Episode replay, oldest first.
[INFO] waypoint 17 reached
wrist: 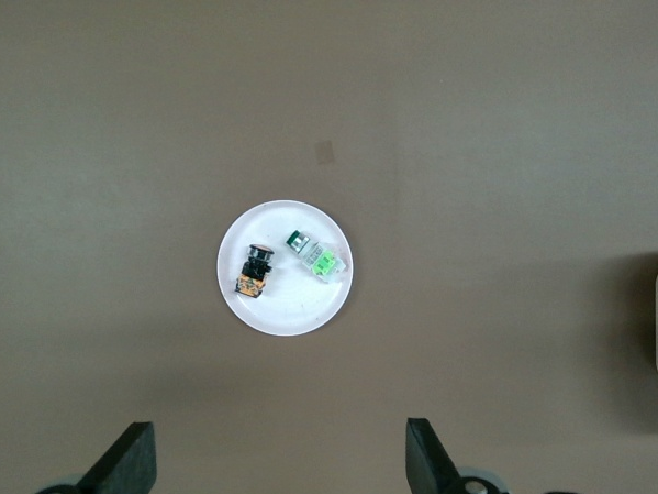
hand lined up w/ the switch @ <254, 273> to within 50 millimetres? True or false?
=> false
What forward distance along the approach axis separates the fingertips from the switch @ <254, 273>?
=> 409 millimetres
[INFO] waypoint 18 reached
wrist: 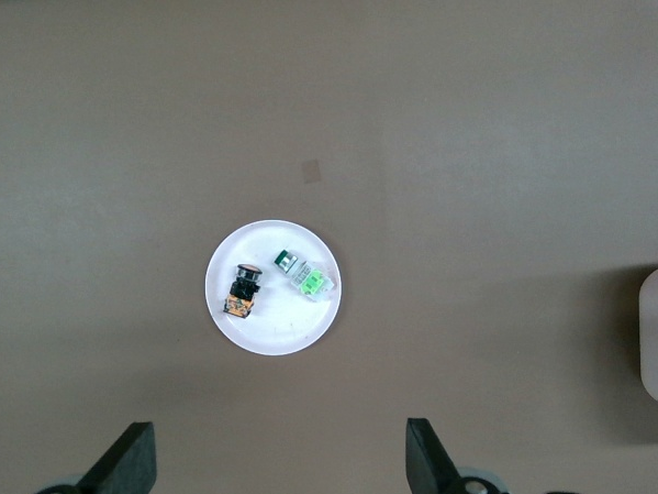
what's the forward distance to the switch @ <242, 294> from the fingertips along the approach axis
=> 404 millimetres
